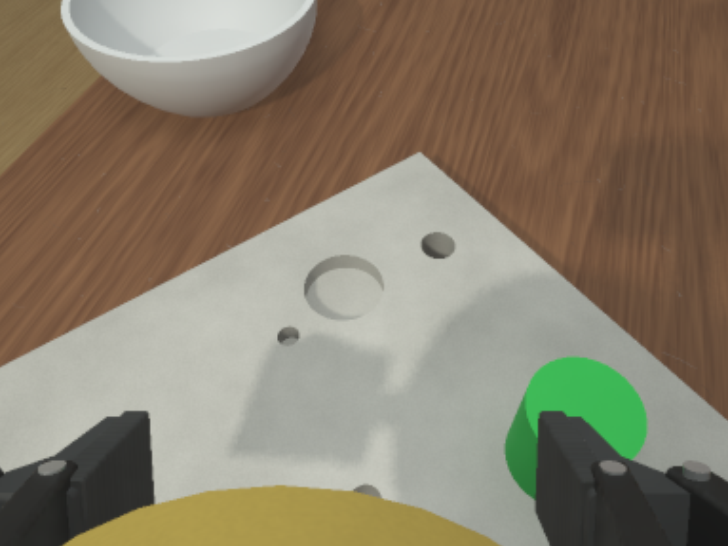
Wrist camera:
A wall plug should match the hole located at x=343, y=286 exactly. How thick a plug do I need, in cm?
3.4cm
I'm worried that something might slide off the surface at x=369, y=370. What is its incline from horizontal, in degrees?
0 deg
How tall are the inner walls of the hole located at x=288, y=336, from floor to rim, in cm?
0.9cm
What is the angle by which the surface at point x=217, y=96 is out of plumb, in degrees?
26 deg
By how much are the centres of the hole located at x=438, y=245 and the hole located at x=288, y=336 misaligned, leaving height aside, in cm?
7.7cm
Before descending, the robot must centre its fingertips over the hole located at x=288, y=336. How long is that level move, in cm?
7.7cm
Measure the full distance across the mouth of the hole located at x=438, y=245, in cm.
1.5cm
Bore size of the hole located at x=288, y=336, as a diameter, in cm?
0.9cm
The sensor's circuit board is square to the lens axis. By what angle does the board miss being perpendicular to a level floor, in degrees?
53 deg
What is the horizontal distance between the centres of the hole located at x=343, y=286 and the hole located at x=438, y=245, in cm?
4.7cm
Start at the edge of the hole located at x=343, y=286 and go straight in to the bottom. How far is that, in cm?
0.9cm
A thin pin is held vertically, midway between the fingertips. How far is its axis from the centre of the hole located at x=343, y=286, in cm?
9.6cm
